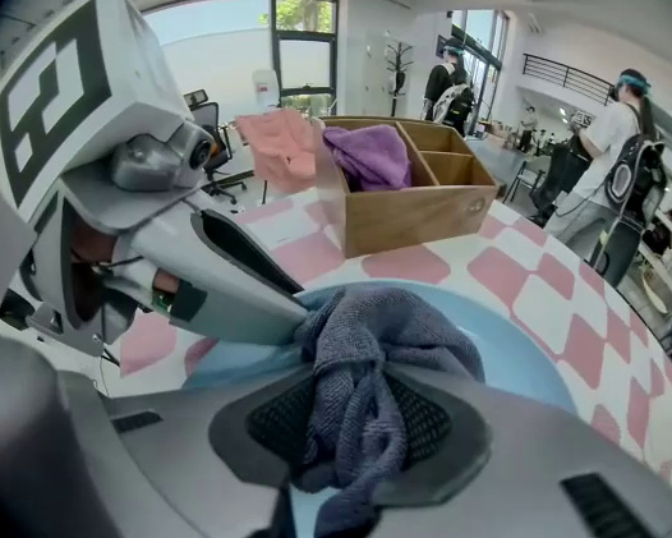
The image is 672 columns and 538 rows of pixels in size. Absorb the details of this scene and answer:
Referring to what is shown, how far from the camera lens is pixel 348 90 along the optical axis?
2.17m

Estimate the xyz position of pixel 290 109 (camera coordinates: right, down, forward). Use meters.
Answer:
(-0.490, -1.604, 1.619)

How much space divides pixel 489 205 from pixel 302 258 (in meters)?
0.24

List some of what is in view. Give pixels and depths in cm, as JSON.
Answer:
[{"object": "bunched dark grey-blue towelling cloth", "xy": [372, 345], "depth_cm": 9.2}]

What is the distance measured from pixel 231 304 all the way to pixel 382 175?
0.467 ft

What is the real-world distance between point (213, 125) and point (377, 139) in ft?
8.21

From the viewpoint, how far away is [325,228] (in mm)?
238

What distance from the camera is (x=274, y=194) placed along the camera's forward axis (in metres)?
1.89

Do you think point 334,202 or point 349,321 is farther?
point 334,202

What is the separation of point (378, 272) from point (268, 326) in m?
0.12

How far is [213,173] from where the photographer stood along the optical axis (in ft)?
6.10

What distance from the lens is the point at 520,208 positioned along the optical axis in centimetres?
184.1

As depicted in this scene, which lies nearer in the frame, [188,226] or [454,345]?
[188,226]

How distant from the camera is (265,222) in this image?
25.4 cm

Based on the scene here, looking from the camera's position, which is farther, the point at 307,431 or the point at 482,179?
the point at 482,179

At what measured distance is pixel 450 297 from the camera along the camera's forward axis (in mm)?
129

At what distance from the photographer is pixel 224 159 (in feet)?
5.59

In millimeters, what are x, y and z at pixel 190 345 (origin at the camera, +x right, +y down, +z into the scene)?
(-123, 64, 139)
